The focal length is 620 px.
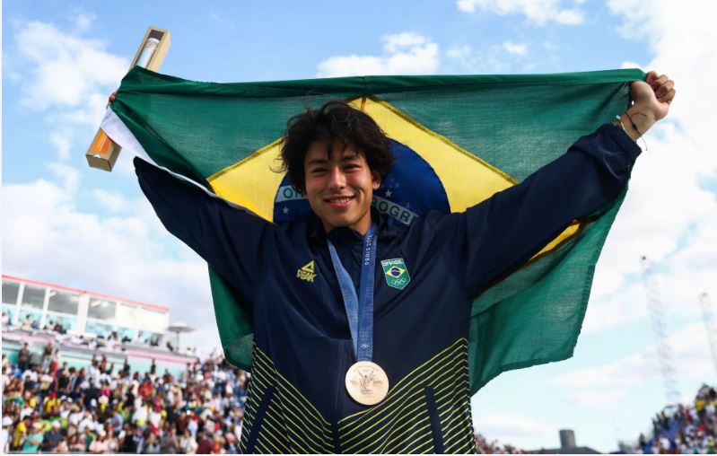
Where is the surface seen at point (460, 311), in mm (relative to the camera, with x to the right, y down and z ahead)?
(474, 384, 2879)

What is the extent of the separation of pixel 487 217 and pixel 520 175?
0.84m

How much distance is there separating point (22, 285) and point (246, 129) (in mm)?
39470

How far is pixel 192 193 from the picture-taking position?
3492 mm

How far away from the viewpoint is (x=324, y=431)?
2498mm

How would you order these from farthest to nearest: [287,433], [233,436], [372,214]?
1. [233,436]
2. [372,214]
3. [287,433]

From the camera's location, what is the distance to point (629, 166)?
302 centimetres

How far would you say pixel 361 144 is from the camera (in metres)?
3.17

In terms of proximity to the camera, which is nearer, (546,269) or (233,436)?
(546,269)

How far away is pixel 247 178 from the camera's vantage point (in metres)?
3.86

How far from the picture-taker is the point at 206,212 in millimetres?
3377

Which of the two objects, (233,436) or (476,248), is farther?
(233,436)

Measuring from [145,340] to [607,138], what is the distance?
3639 centimetres

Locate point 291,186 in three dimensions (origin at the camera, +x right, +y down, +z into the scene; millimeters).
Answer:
(-408, -253, 3764)

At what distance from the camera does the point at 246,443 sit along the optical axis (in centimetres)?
283

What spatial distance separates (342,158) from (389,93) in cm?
87

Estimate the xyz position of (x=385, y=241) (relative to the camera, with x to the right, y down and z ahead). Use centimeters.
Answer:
(13, 7, 306)

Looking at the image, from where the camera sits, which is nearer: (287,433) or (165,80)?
(287,433)

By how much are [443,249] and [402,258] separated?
0.66 ft

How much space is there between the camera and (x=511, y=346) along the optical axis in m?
3.52

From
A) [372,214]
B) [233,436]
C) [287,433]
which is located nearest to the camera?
[287,433]

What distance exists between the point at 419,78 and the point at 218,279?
65.7 inches

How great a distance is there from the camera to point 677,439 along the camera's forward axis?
89.6 feet
